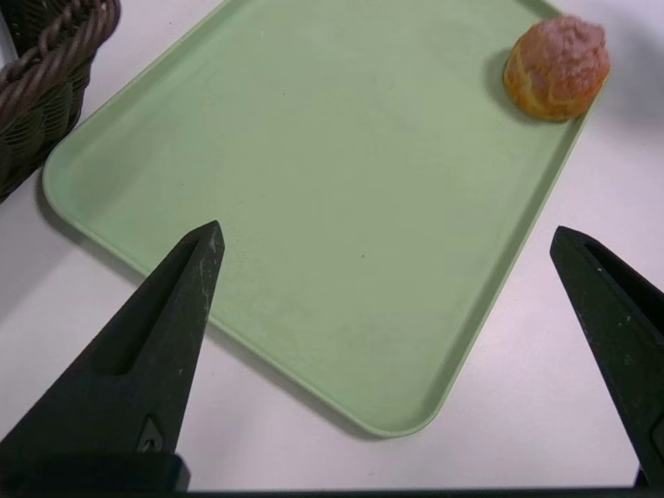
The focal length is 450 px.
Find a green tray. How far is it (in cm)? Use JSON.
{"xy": [320, 128], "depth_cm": 31.0}
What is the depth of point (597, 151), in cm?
36.4
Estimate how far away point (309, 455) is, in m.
0.25
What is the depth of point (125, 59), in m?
0.30
